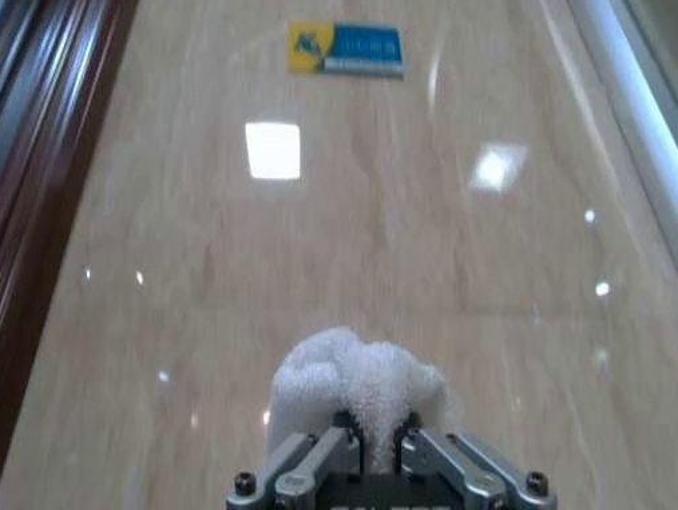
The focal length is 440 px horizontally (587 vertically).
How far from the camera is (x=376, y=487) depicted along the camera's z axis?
5.35 inches

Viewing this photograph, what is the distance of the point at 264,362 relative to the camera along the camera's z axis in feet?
1.113

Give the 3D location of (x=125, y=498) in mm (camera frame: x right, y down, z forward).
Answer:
(-144, 123, 292)

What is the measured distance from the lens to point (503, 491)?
123 millimetres

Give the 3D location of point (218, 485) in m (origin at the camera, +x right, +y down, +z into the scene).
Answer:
(-0.082, 0.119, 0.297)

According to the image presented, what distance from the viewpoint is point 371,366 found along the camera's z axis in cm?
19.0

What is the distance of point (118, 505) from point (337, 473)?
21.9cm

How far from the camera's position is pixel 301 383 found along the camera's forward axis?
198 millimetres

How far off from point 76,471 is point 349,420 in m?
0.226

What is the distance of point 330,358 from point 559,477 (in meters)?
0.217

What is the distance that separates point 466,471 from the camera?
0.440 ft

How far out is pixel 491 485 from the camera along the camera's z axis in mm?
126

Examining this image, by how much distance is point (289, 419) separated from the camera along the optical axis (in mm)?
199
